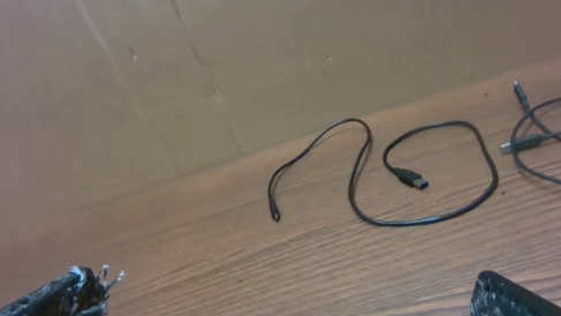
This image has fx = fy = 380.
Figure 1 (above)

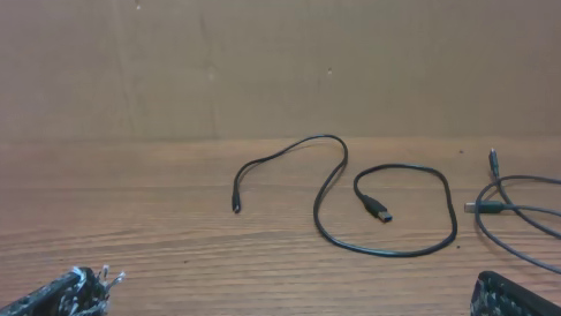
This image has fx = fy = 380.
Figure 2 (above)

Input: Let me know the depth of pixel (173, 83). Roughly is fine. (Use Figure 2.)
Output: 62 centimeters
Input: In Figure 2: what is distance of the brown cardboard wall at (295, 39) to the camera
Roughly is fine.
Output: 57 centimeters
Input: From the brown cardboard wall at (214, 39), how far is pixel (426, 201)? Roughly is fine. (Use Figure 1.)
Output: 39 centimeters
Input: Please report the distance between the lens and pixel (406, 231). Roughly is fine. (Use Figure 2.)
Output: 39 centimeters
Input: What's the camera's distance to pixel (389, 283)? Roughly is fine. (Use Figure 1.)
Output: 31 centimeters
